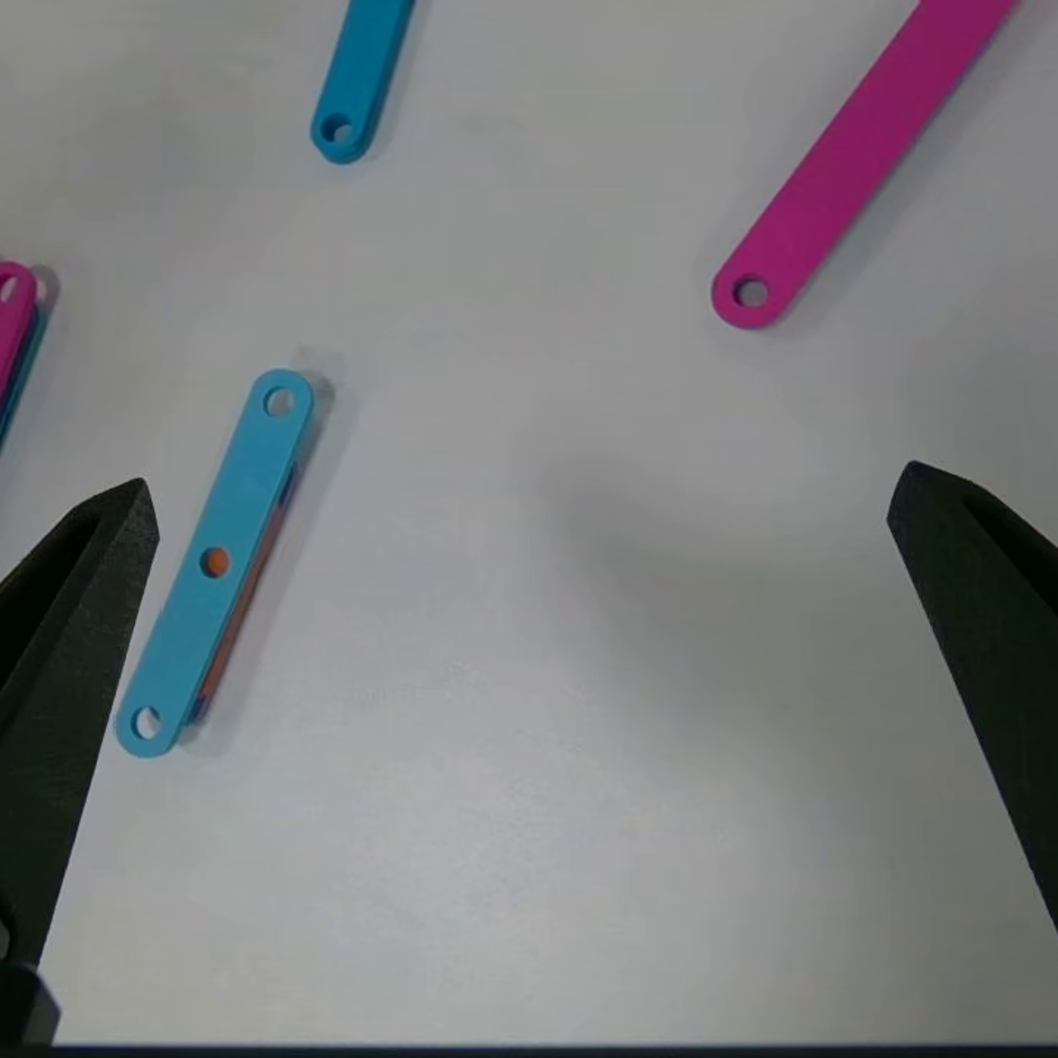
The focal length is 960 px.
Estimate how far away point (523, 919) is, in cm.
25.2
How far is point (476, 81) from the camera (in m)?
0.290
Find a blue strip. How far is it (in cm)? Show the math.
Location: (250, 490)
Edge pixels: (141, 756), (299, 374)
Size in the image = √((299 - 141)² + (756 - 374)²) = 413 px
True size ≈ 11.8 cm
Distance = focal length · true size / size in the image = 960 · 11.8 / 413 = 27.4 cm
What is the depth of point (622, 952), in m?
0.244
